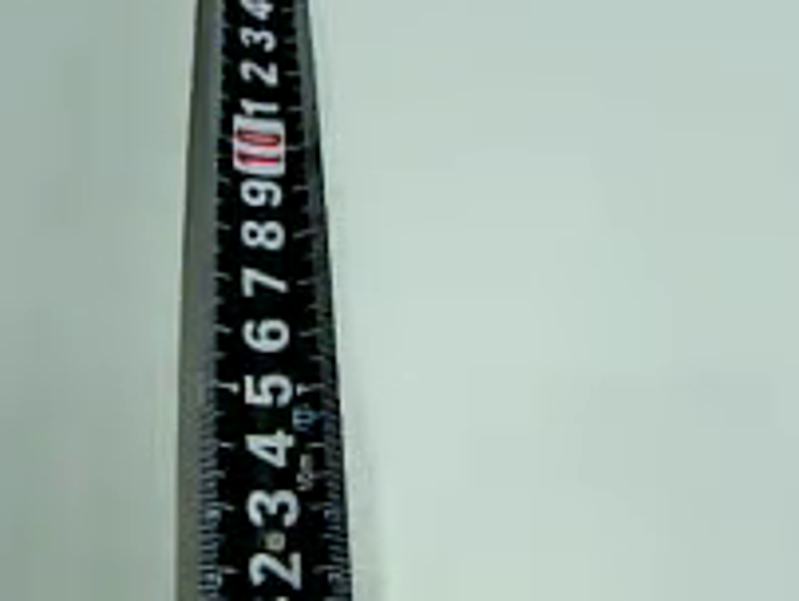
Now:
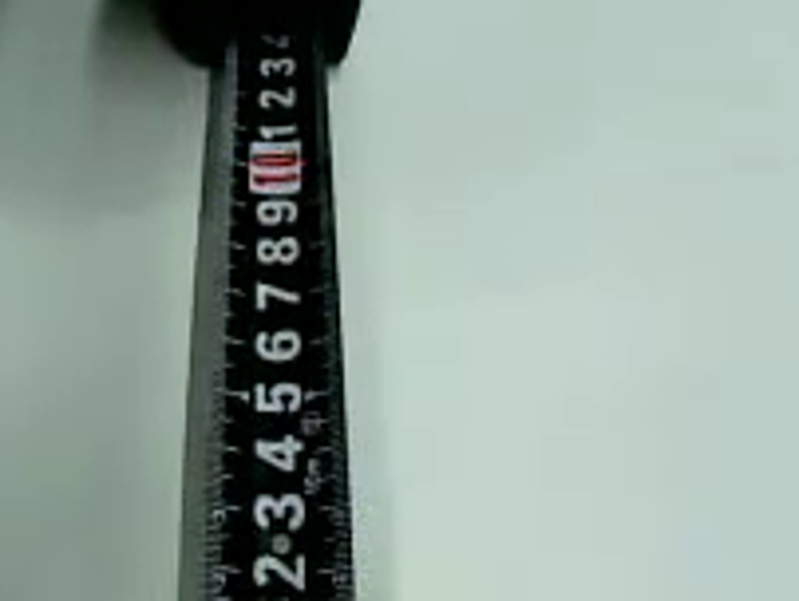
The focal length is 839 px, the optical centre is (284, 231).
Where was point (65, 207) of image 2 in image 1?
out of view
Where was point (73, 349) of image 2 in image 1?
out of view
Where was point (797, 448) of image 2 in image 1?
[688, 73]
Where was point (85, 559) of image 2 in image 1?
[114, 126]
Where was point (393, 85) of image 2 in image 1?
out of view
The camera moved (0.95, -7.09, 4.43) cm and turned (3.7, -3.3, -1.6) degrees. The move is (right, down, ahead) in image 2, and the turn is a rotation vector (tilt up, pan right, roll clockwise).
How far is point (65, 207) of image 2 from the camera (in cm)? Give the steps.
Same point in image 1: out of view, so can't triangulate
Estimated depth ≈ 18.2 cm
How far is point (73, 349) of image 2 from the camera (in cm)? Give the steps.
Same point in image 1: out of view, so can't triangulate
Estimated depth ≈ 16.2 cm
